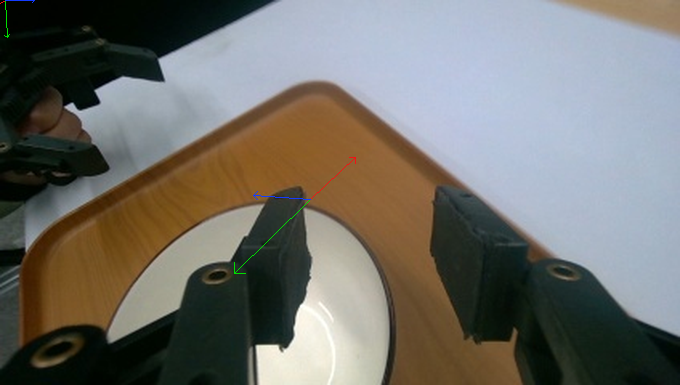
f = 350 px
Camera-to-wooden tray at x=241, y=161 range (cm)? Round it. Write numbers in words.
Twenty-eight centimetres.

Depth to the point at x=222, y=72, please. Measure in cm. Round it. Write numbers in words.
Thirty-seven centimetres.

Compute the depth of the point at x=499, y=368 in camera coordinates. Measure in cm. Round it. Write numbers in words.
Sixteen centimetres.

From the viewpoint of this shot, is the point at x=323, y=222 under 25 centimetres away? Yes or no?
Yes.

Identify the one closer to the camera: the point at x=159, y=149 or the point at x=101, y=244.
The point at x=101, y=244.

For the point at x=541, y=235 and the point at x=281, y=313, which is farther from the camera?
The point at x=541, y=235.

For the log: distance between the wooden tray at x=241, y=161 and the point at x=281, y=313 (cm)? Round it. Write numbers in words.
Twenty-two centimetres.

